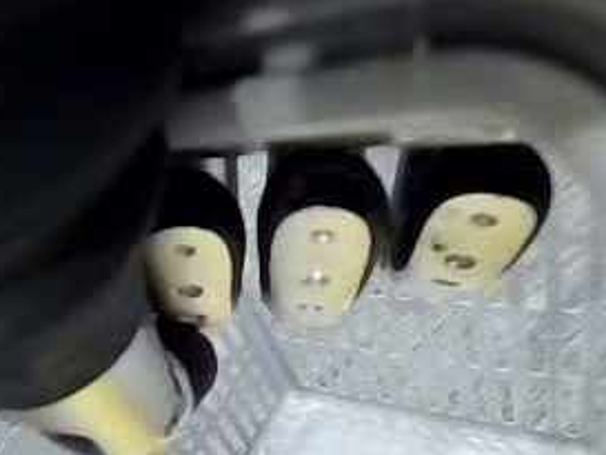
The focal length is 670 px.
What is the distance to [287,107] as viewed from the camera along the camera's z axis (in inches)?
2.65

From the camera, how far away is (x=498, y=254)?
0.329ft

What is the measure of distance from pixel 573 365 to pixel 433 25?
285mm

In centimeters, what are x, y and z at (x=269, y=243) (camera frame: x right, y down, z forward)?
(-0.5, 0.2, 9.6)

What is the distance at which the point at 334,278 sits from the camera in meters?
0.098

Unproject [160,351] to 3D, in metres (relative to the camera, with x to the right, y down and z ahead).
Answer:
(-0.021, 0.019, 0.098)

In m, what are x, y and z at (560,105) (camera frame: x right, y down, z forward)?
(0.020, -0.009, 0.059)

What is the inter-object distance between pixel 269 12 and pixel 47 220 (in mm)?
27

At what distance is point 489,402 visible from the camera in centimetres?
33.5

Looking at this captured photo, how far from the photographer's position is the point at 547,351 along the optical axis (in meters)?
0.315

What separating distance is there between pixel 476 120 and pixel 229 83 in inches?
0.88

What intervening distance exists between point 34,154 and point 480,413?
321mm

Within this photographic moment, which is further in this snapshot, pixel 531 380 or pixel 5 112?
pixel 531 380

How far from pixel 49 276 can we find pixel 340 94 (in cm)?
3.3

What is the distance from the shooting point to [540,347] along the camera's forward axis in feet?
1.033

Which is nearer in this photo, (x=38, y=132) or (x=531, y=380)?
(x=38, y=132)

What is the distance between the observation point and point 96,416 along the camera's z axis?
0.089 m

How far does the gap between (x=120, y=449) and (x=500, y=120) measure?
0.072 metres

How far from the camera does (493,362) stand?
0.325m

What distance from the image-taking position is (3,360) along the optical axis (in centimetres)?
6.8
